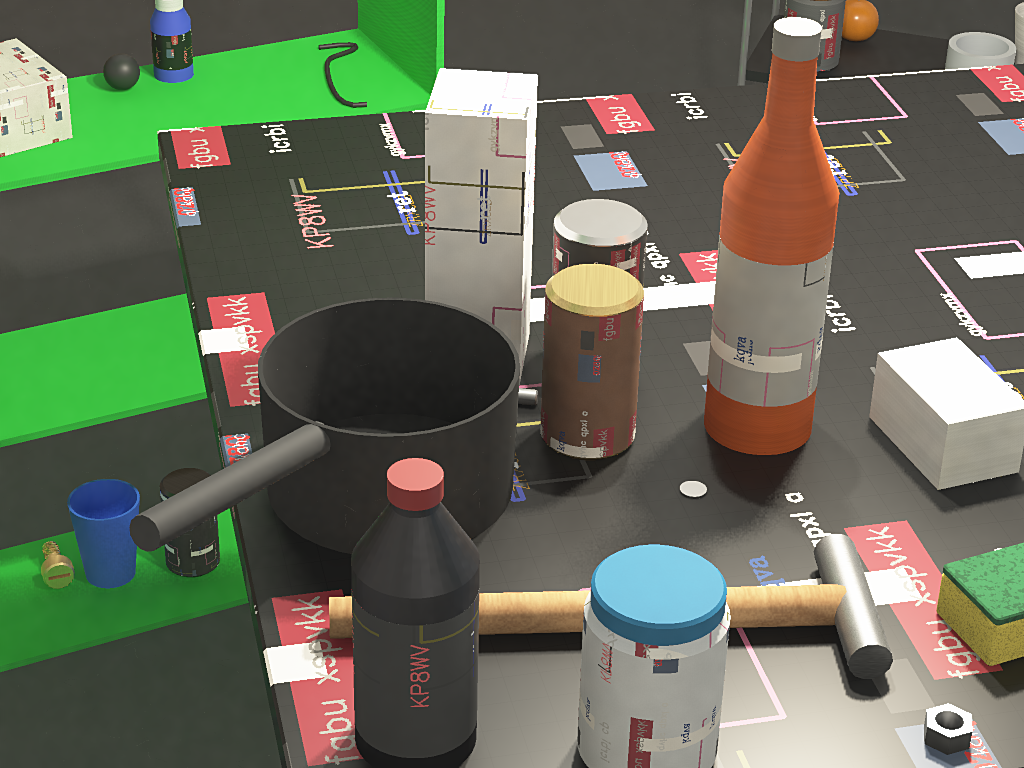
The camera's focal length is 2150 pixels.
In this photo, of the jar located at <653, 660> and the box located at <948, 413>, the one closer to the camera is the jar.
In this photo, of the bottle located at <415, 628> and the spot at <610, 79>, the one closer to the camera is the bottle located at <415, 628>.
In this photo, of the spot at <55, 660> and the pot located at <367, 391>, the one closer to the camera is the pot located at <367, 391>.
